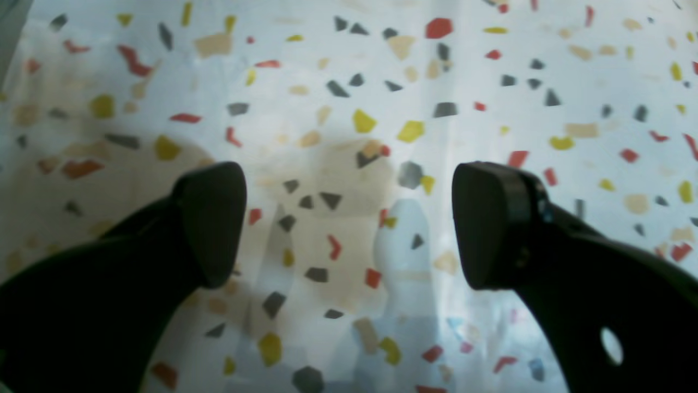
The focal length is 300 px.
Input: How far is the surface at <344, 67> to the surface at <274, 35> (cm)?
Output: 4.1 cm
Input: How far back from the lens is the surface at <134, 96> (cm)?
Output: 14.9 cm
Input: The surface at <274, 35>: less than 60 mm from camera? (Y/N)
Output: N
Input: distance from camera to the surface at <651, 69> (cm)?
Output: 16.2 cm
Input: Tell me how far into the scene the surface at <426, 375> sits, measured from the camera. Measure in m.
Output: 0.141 m
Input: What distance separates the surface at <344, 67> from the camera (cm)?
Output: 15.5 cm
